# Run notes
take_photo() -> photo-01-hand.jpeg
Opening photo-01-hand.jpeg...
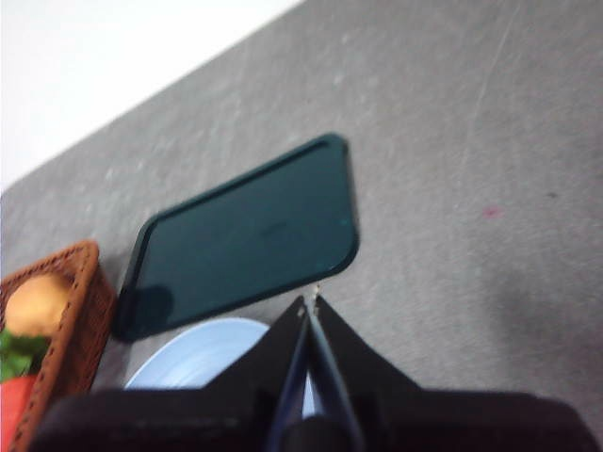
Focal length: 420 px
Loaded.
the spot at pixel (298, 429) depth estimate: 2.9 in
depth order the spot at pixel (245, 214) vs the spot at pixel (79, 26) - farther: The spot at pixel (79, 26)
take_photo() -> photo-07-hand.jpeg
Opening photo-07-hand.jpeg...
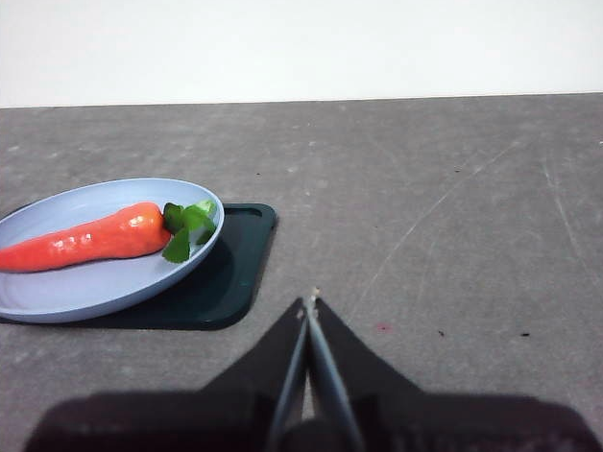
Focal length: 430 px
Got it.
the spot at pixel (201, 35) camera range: 27.6 in
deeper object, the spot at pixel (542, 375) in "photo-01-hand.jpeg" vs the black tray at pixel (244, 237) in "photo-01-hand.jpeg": The black tray at pixel (244, 237) in "photo-01-hand.jpeg"
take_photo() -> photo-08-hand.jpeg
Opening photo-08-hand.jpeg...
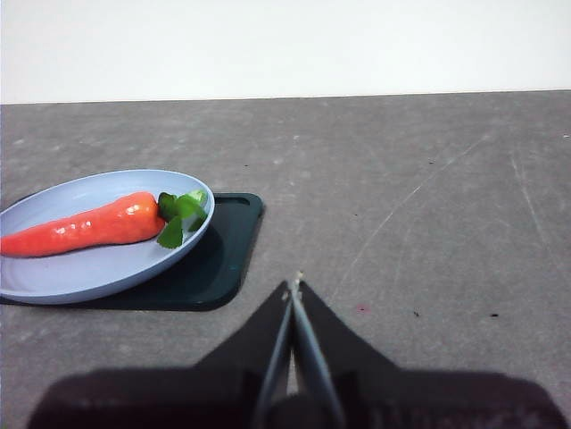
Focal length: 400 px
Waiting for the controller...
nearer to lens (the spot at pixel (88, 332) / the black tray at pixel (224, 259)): The spot at pixel (88, 332)
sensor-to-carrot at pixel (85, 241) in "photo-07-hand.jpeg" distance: 13.4 in
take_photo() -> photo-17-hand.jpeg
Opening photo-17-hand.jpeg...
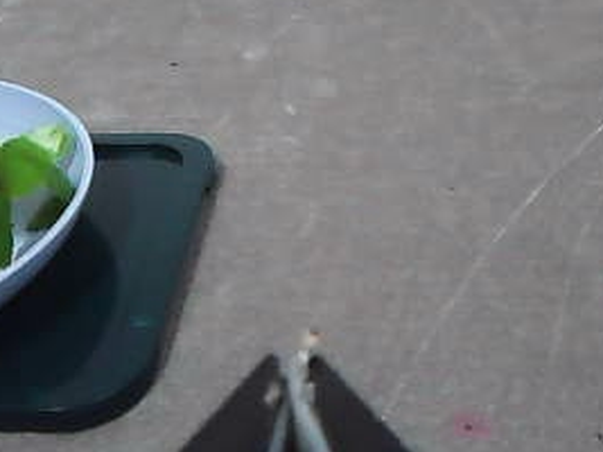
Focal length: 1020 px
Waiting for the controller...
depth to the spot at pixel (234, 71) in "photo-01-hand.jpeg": 25.8 in
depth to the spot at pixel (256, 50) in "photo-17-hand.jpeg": 20.1 in
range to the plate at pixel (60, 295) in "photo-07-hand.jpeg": 12.8 in
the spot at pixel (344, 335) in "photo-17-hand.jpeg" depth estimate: 12.9 in
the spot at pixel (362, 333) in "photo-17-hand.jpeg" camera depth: 12.9 in
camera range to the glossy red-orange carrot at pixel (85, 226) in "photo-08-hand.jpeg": 13.3 in
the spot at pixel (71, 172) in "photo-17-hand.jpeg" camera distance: 14.1 in
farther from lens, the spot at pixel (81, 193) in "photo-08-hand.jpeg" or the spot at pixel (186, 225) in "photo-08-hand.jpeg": The spot at pixel (81, 193) in "photo-08-hand.jpeg"
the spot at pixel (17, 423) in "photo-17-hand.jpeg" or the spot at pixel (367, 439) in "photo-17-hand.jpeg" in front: The spot at pixel (367, 439) in "photo-17-hand.jpeg"
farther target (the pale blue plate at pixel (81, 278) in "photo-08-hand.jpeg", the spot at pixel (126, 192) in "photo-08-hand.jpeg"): The spot at pixel (126, 192) in "photo-08-hand.jpeg"
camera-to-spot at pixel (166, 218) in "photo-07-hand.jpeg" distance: 13.7 in
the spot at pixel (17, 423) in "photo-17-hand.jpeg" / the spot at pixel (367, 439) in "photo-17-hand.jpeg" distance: 8.5 in
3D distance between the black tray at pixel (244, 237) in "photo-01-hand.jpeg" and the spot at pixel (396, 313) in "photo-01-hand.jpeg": 6.8 in
